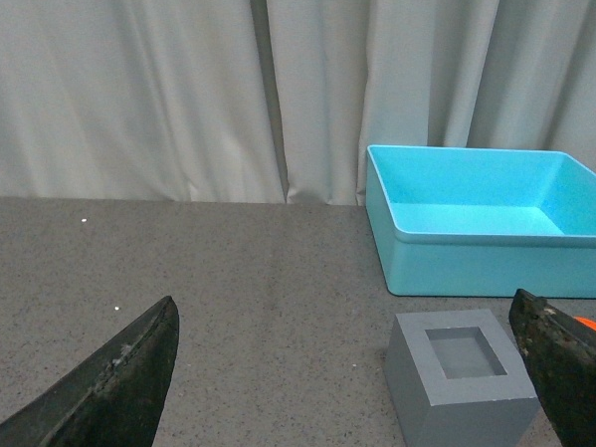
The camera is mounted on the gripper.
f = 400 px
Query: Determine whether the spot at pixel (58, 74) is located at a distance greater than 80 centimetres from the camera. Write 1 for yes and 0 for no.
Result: 0
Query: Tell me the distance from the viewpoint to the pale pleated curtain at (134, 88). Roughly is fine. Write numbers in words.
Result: Fifty-eight centimetres.
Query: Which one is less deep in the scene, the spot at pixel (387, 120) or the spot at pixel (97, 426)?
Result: The spot at pixel (97, 426).
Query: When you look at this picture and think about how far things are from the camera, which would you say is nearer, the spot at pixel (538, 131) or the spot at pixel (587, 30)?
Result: The spot at pixel (587, 30).
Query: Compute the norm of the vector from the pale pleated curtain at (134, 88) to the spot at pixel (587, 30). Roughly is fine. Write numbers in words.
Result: Sixty-five centimetres.
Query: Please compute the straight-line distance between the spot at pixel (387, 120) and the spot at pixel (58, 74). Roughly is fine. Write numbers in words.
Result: Forty-eight centimetres.
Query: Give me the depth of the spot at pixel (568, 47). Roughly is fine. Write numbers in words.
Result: Fifty-seven centimetres.
